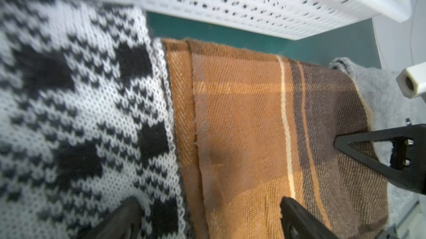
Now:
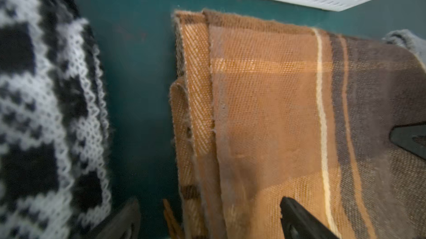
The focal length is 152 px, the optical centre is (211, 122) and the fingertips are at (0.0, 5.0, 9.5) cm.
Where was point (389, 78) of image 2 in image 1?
[334, 97]
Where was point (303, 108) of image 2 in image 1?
[271, 122]
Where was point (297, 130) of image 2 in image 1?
[266, 140]
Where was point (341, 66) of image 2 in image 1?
[299, 87]
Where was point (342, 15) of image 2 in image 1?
[298, 43]
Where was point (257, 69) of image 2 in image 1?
[232, 91]
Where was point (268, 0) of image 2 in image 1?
[236, 29]
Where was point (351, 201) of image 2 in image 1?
[311, 199]
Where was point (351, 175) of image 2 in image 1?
[311, 177]
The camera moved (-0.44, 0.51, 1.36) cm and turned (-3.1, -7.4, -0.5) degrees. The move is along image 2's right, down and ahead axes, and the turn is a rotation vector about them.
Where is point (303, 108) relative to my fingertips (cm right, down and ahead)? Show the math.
In image 1: (271, 122)
Lens distortion: small
With the camera's turn undone = (271, 122) rotated by (3.1, 7.4, 0.5) degrees = (295, 114)
Shift in x = 295 - 303 = -8 px, too small to triangulate
Estimated depth ~ 12.2 cm
Right of the camera = (x - centre x) * depth / focal length = (303 - 211) * 12.2 / 152 = 7.4 cm
Down from the camera = (y - centre y) * depth / focal length = (108 - 122) * 12.2 / 152 = -1.1 cm
Offset = (right, down, depth) - fingertips = (7.4, -1.1, 12.2) - (0.0, 5.0, 9.5) = (7.4, -6.1, 2.7) cm
Between the fingers? no
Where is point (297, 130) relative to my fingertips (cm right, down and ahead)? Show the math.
In image 1: (266, 140)
Lens distortion: small
With the camera's turn undone = (266, 140) rotated by (3.1, 7.4, 0.5) degrees = (289, 133)
Shift in x = 289 - 297 = -8 px, too small to triangulate
Estimated depth ~ 12.0 cm
Right of the camera = (x - centre x) * depth / focal length = (297 - 211) * 12.0 / 152 = 6.8 cm
Down from the camera = (y - centre y) * depth / focal length = (130 - 122) * 12.0 / 152 = 0.6 cm
Offset = (right, down, depth) - fingertips = (6.8, 0.6, 12.0) - (0.0, 5.0, 9.5) = (6.8, -4.4, 2.5) cm
Between the fingers? no
